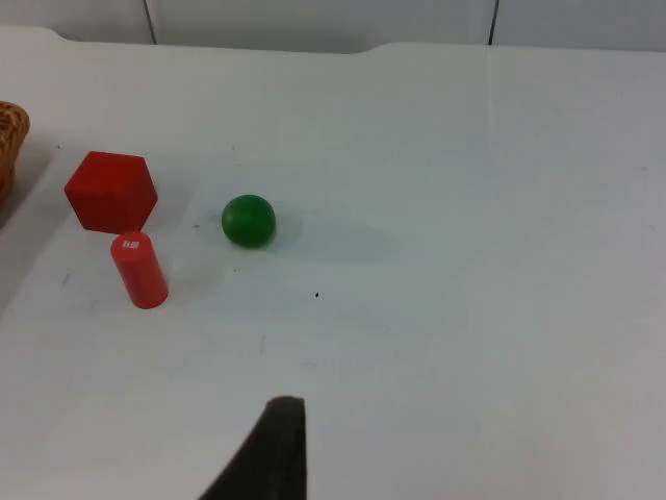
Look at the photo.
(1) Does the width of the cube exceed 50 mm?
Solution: Yes
